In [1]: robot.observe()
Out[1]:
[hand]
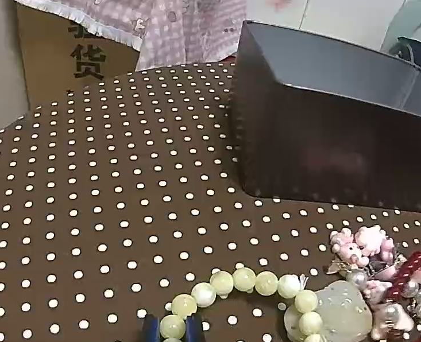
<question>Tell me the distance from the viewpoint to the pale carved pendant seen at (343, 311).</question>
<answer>About 13.5 cm.</answer>
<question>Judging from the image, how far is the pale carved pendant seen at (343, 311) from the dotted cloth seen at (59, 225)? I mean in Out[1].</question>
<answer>My estimate is 13.6 cm.</answer>
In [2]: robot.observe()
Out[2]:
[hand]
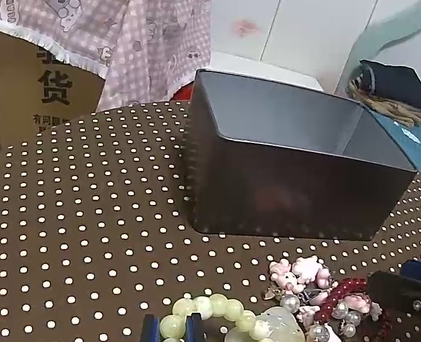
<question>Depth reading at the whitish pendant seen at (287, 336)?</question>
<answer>The depth is 15.9 cm.</answer>
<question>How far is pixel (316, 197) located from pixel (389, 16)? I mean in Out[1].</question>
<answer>The distance is about 153.2 cm.</answer>
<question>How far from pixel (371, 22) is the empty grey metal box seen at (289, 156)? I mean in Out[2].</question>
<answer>Straight line: 155.2 cm.</answer>
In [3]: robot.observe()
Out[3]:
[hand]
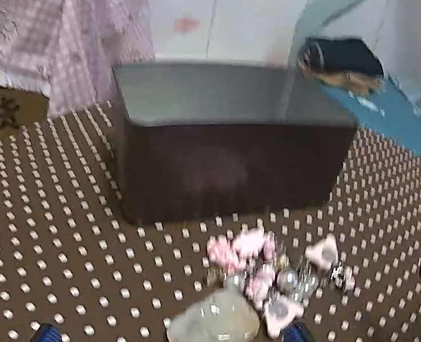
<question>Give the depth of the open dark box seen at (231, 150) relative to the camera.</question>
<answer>Maybe 19.1 cm.</answer>
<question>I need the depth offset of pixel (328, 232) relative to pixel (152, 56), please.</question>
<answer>Looks like -108.8 cm.</answer>
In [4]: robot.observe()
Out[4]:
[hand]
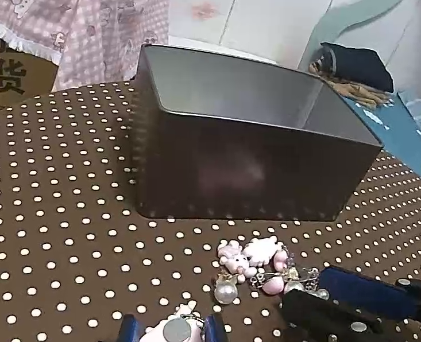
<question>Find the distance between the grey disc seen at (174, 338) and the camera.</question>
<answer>11.2 cm, roughly.</answer>
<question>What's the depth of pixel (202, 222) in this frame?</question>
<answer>Looks like 20.5 cm.</answer>
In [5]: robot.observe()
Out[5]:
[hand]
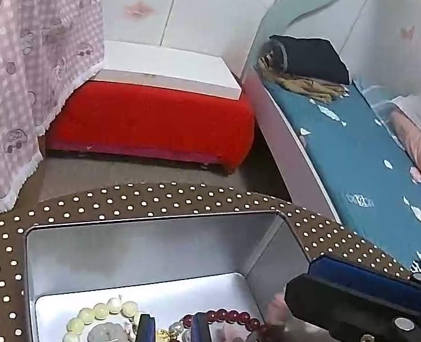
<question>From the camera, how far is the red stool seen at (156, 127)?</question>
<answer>The camera is 127.2 cm from the red stool seen at (156, 127).</answer>
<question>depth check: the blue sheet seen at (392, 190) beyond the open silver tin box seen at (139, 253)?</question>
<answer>yes</answer>
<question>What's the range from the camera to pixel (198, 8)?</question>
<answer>Roughly 135.8 cm from the viewpoint.</answer>
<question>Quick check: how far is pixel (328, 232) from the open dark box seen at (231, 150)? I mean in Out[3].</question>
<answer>It's about 9.1 cm.</answer>
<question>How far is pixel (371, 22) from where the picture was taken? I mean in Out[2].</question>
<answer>Estimated at 139.5 cm.</answer>
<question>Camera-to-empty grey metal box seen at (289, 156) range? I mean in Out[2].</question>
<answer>Close to 18.7 cm.</answer>
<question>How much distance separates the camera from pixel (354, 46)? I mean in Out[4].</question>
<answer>Its depth is about 152.3 cm.</answer>
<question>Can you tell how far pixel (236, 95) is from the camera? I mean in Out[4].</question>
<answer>Depth: 26.5 cm.</answer>
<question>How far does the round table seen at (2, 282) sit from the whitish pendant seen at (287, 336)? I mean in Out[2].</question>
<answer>I get 15.0 cm.</answer>
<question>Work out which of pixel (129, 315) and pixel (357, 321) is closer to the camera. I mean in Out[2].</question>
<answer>Pixel (129, 315) is nearer the lens.</answer>
